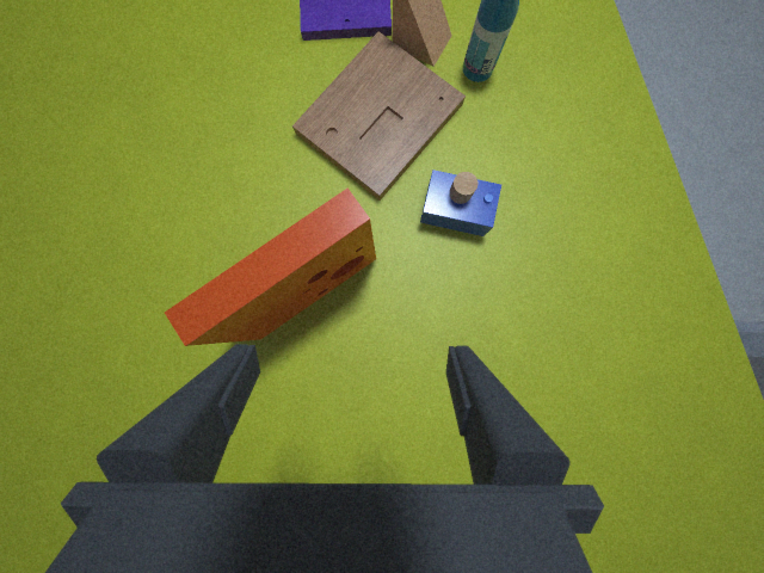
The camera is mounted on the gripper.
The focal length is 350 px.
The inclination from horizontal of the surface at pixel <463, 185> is 1°.
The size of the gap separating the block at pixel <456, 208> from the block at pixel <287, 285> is 8.1 cm.
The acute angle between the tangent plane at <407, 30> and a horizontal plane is 90°.
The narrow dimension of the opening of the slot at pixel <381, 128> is 2.9 cm.
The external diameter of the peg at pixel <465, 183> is 3.0 cm.
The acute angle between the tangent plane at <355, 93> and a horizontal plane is 0°.
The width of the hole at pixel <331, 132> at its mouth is 1.6 cm.
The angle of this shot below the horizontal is 83°.
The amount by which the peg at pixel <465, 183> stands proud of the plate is 3.0 cm.
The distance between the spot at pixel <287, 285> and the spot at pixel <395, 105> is 32.4 cm.
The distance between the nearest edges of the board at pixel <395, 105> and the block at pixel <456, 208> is 3.8 cm.
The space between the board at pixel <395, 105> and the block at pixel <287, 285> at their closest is 6.1 cm.
